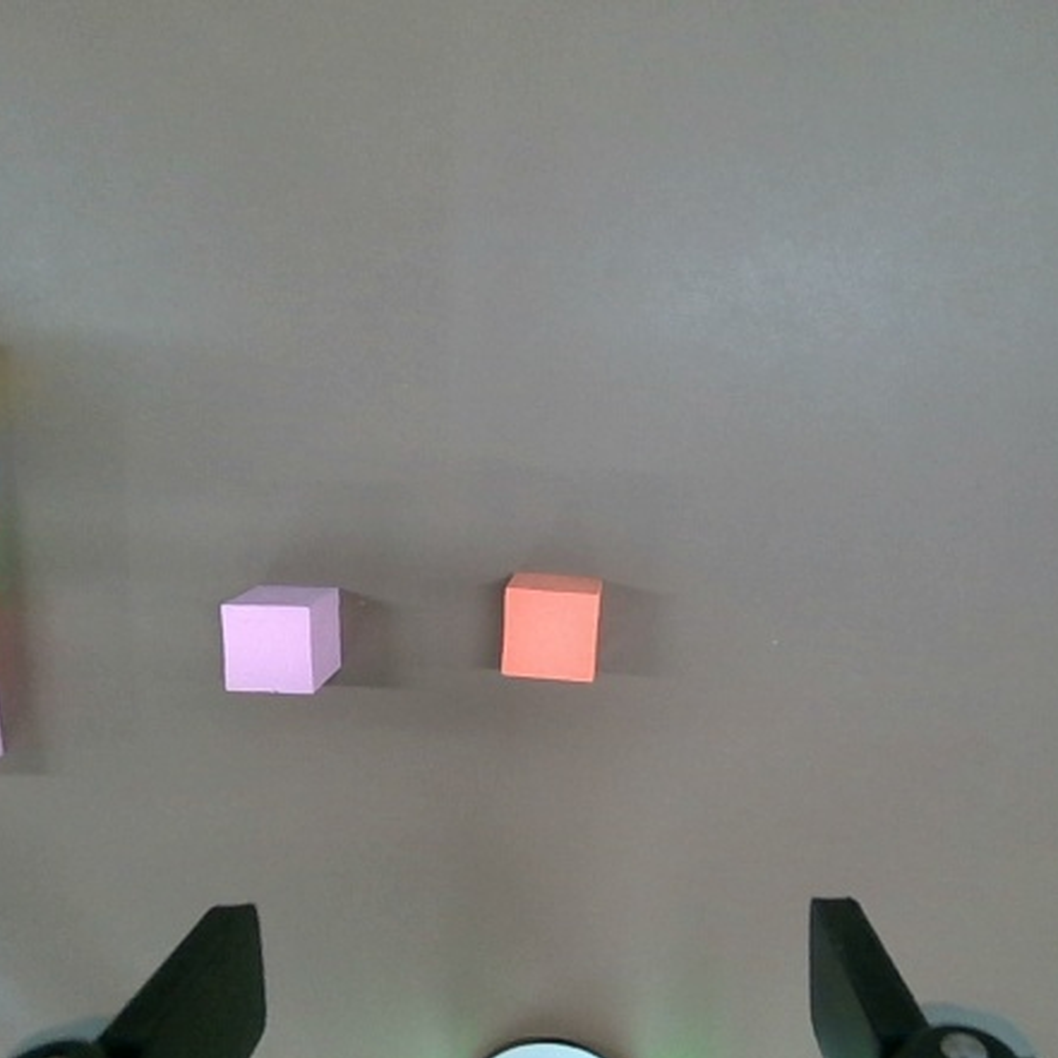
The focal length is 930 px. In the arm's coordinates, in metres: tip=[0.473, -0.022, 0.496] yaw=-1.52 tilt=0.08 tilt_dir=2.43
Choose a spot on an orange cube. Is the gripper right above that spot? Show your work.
Orange cube: at (552, 610)
Where the gripper would land: (617, 538)
Gap right in the picture ~ -0.040 m
Gap up in the picture ~ -0.039 m
Picture right, in the arm's axes = (cos(yaw), sin(yaw)) = (cos(-1.52), sin(-1.52)) = (0.051, -0.999)
Picture up, in the arm's axes = (-sin(yaw), cos(yaw)) = (0.999, 0.051)
Move = gap right * picture right + gap up * picture up = -0.040 * (0.051, -0.999) + (-0.039) * (0.999, 0.051) = (-0.041, 0.038) m
Goal = tip + move = (0.473, -0.022) + (-0.041, 0.038) = (0.432, 0.016) m
Length of the move = sqrt((-0.041)**2 + 0.038**2) = 0.056 m
Lined up (within 0.02 m)? 0.056 >= 0.02, so no
